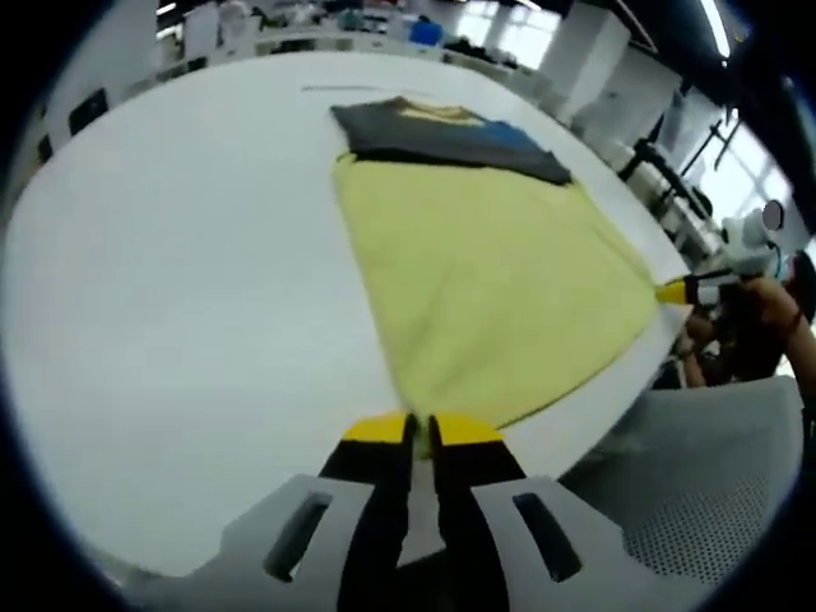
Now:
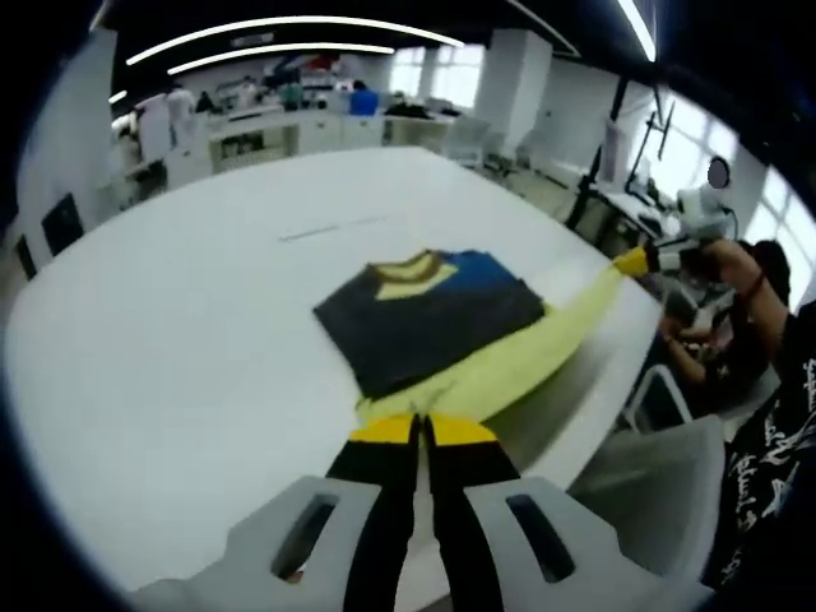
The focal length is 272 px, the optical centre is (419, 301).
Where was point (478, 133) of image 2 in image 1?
[539, 88]
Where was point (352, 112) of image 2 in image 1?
[412, 39]
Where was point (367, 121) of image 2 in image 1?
[427, 50]
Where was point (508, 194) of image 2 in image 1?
[561, 125]
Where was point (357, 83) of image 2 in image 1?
[422, 17]
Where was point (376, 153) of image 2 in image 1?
[430, 63]
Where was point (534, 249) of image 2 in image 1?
[584, 167]
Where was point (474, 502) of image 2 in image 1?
on the gripper
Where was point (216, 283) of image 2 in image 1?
[224, 114]
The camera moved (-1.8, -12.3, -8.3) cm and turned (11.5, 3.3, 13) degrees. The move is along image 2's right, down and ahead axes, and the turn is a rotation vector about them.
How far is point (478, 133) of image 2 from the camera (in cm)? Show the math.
In image 1: (539, 88)
Lens distortion: too large to triangulate
Depth: about 224.3 cm
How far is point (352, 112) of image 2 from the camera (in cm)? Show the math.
In image 1: (412, 39)
Lens distortion: too large to triangulate
Depth: about 203.7 cm
